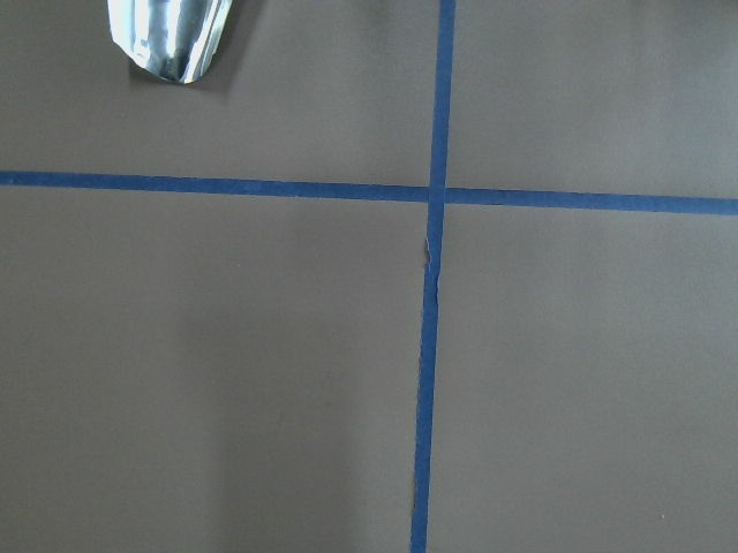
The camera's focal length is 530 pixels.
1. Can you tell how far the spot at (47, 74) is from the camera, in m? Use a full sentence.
Looking through the camera, the spot at (47, 74) is about 0.359 meters away.
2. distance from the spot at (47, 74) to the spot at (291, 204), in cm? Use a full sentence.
The straight-line distance between the spot at (47, 74) and the spot at (291, 204) is 18.9 centimeters.
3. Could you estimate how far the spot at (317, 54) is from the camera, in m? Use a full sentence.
In this image, the depth of the spot at (317, 54) is roughly 0.347 meters.
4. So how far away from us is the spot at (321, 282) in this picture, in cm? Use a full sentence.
Seen from the camera, the spot at (321, 282) lies at a depth of 34.5 centimeters.
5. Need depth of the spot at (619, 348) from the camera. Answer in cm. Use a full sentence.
The estimated depth of the spot at (619, 348) from the camera is 33.3 centimeters.
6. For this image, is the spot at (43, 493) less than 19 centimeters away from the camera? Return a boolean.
false
